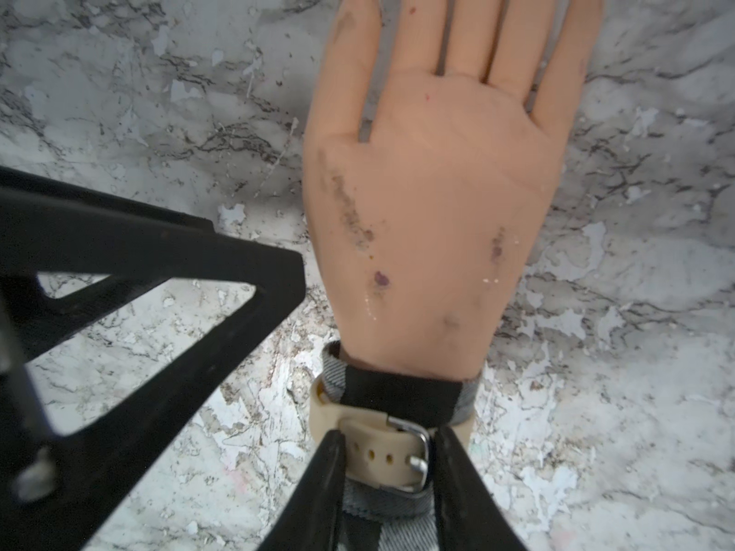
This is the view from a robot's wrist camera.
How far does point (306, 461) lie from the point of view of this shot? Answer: 165 mm
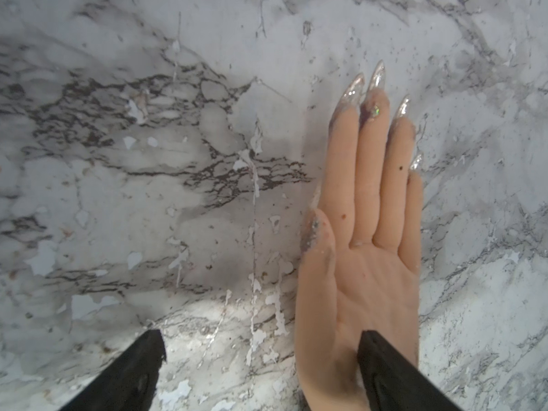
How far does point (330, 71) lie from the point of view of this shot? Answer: 137 mm
